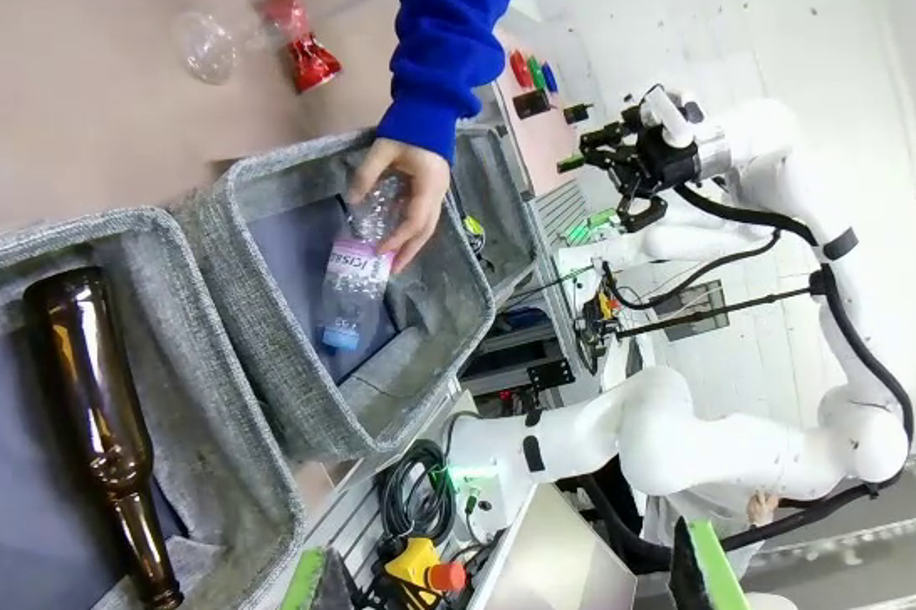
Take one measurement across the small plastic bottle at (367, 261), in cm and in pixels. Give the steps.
Real size ~ 5.6 cm
Opposite edges: (330, 253), (390, 267)
Apparent size = sqrt((390 - 330)**2 + (267 - 253)**2) = 62 px
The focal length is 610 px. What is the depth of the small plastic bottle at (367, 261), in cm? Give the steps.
Distance = focal length * real size / apparent size = 610 * 5.6 / 62 = 55.1 cm
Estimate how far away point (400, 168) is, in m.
0.512
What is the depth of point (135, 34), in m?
0.357
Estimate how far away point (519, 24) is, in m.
2.330
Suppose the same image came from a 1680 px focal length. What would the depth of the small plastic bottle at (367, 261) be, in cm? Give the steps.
Distance = focal length * real size / apparent size = 1680 * 5.6 / 62 = 151.7 cm
